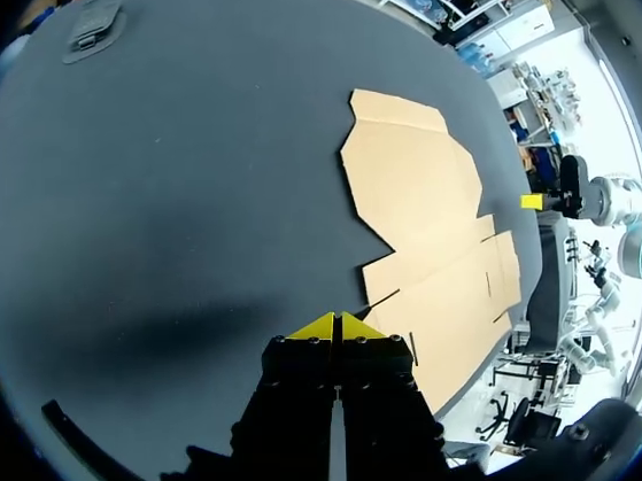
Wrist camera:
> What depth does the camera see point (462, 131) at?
Close to 33.5 centimetres.
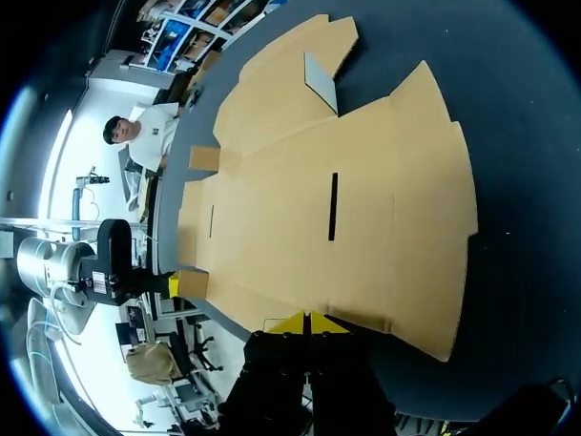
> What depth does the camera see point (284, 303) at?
Close to 13.6 centimetres.
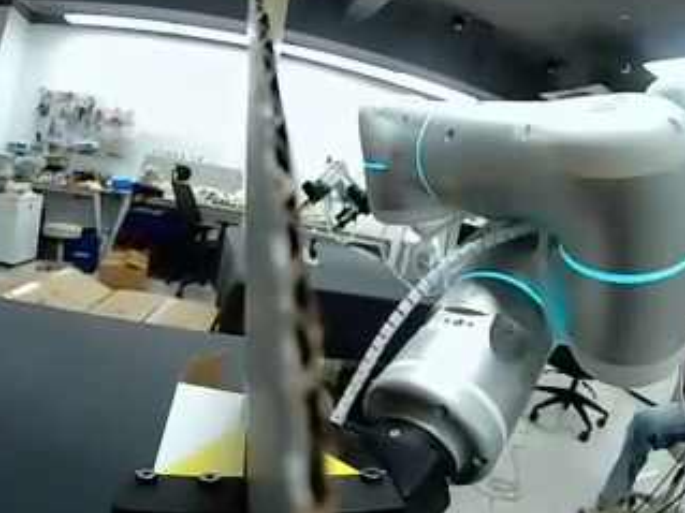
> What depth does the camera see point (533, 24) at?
Close to 412.4 centimetres.
